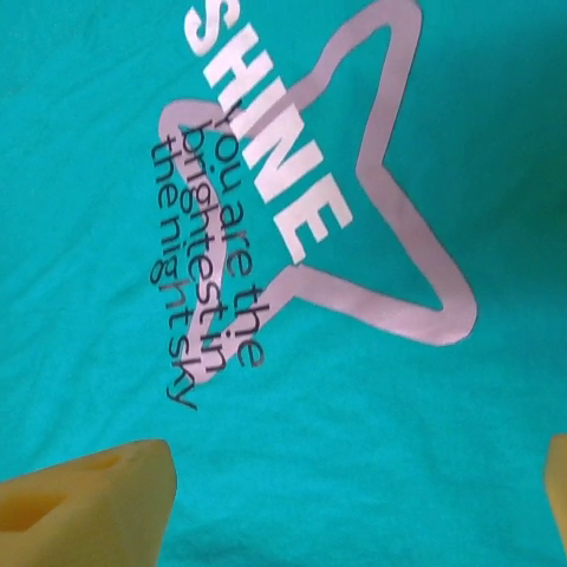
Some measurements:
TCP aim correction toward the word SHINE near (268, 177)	1.4 inches to the left, 1.2 inches up.
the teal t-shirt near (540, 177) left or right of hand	Right.
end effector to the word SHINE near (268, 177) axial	5.0 inches.
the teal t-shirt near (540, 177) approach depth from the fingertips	3.0 inches.
